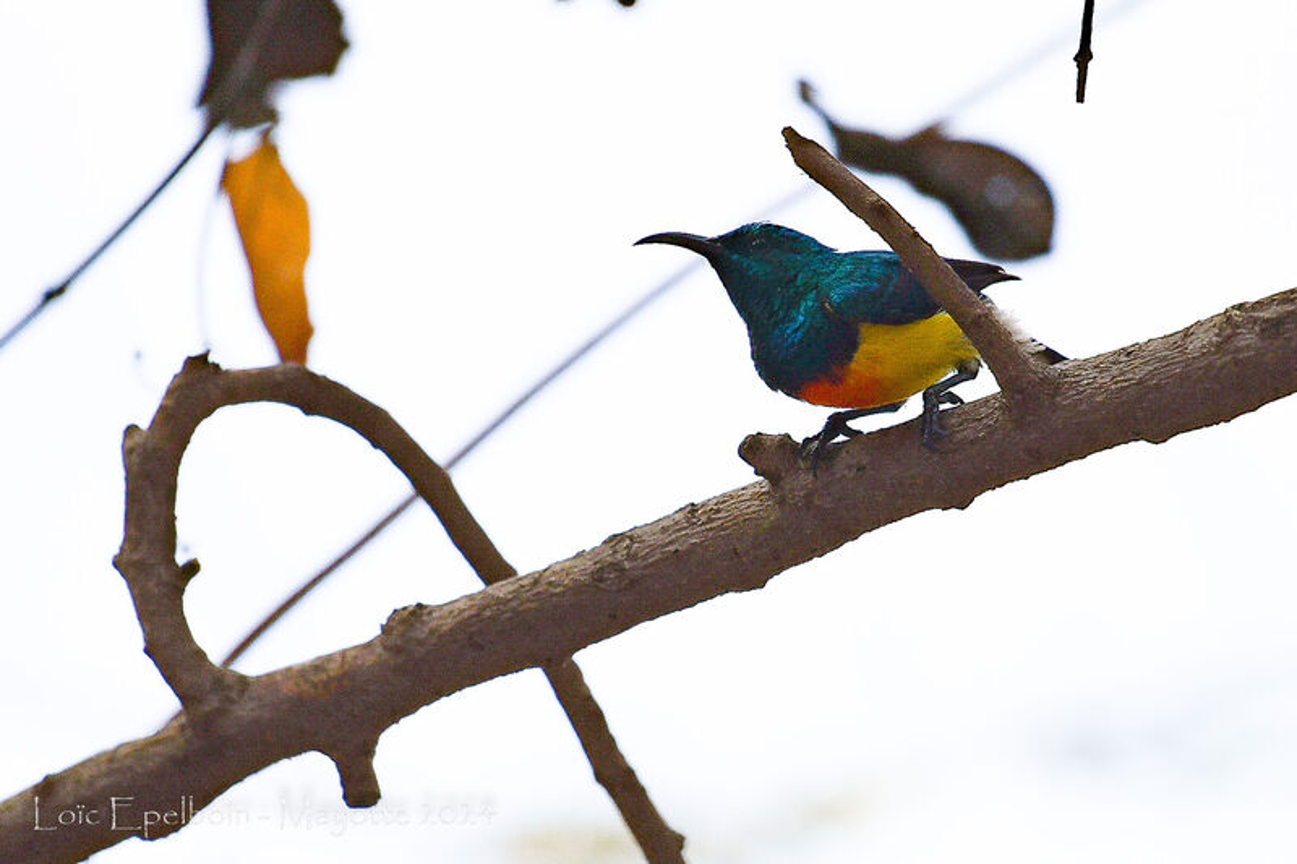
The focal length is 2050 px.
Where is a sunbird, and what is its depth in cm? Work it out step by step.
Position in the image: (843, 326)
Endpoints: (642, 239), (1064, 359)
Apparent span = √((1064 - 642)² + (359 - 239)²) = 439 px
Real span ≈ 9.6 cm
Distance = focal length · real span / apparent span = 2050 · 9.6 / 439 = 44.8 cm
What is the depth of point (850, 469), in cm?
42.0
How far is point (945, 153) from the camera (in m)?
0.443
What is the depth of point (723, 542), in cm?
42.2
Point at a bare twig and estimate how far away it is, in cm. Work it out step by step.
Position in the image: (929, 273)
Endpoints: (790, 127), (1043, 393)
Apparent span = √((1043 - 790)² + (393 - 127)²) = 367 px
Real span ≈ 7.0 cm
Distance = focal length · real span / apparent span = 2050 · 7.0 / 367 = 39.1 cm
